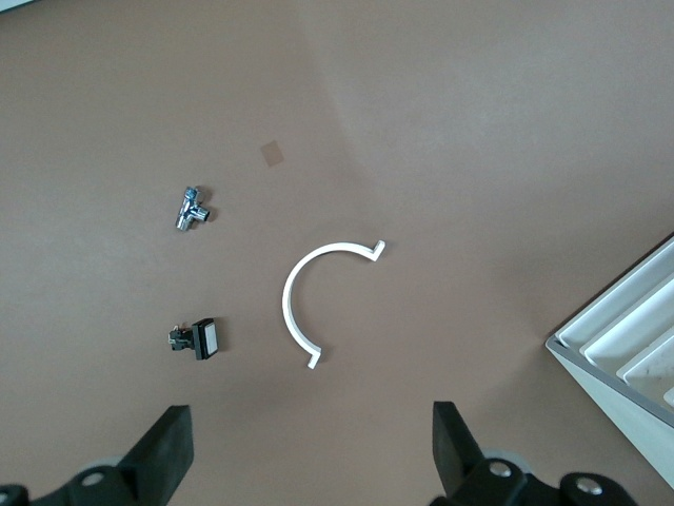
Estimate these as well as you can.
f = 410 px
viewer distance to the point at (455, 367) = 0.577 m.
camera range to the point at (1, 245) = 0.568 m.
the point at (455, 367) / the point at (556, 444) distance = 0.189 m.
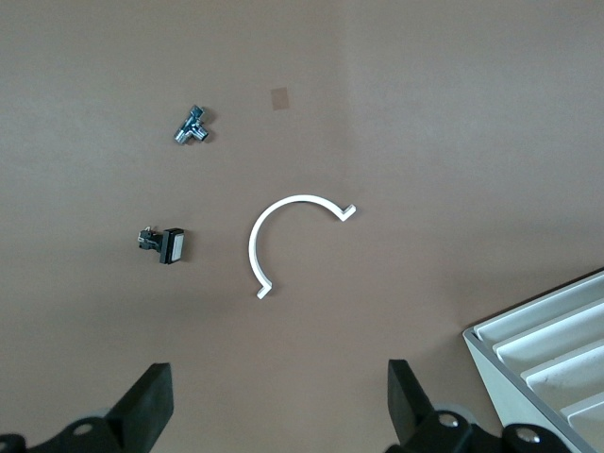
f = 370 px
viewer distance to the point at (366, 64) = 0.524 m.
camera range to the point at (113, 242) = 0.559 m.
the point at (88, 376) / the point at (511, 367) distance = 0.646 m.
